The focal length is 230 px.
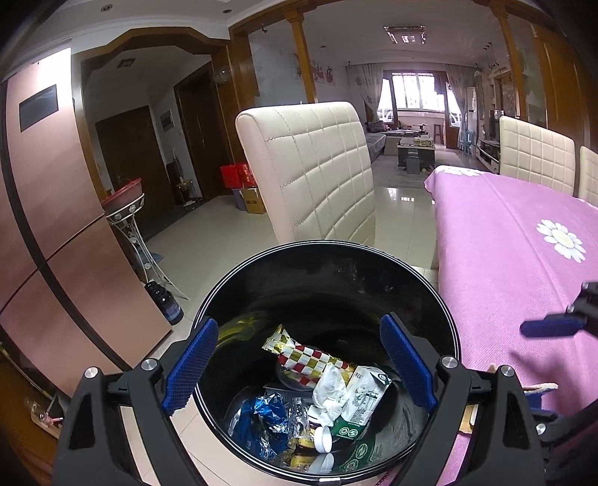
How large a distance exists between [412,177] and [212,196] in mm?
3041

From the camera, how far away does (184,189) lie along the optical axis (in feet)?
10.989

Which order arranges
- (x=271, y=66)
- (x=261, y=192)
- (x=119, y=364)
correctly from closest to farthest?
1. (x=261, y=192)
2. (x=119, y=364)
3. (x=271, y=66)

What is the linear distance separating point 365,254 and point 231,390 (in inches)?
9.10

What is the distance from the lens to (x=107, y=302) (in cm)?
81.3

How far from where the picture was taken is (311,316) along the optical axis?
0.294 m

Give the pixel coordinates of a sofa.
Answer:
(376, 137)

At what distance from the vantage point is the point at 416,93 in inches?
157.65

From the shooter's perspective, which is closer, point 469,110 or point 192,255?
point 192,255

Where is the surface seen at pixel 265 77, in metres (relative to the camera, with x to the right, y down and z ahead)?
(-0.401, -2.071, 2.098)

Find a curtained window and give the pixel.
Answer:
(419, 92)

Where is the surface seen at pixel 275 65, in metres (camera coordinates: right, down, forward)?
(-0.297, -2.332, 2.124)

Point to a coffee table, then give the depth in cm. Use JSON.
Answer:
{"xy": [422, 151], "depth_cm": 266.5}

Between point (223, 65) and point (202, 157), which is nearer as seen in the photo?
point (223, 65)

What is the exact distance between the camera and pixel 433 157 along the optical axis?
266.5cm

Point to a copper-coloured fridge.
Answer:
(56, 224)

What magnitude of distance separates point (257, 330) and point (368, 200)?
46.7cm

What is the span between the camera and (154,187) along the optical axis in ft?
10.546

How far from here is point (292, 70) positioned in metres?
2.335

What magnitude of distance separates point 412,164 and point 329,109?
2987 mm

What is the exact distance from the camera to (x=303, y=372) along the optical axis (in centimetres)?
26.8
